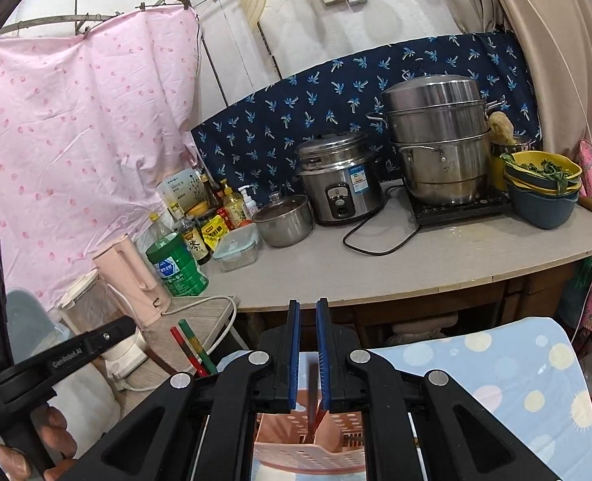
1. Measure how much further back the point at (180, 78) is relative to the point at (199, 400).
81.1 centimeters.
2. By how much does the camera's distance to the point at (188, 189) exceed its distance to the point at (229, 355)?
51.4 centimeters.
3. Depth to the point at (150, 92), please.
75.5 centimeters.
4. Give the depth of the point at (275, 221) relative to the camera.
75.7 centimeters.
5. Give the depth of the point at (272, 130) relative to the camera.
96.3 centimeters.
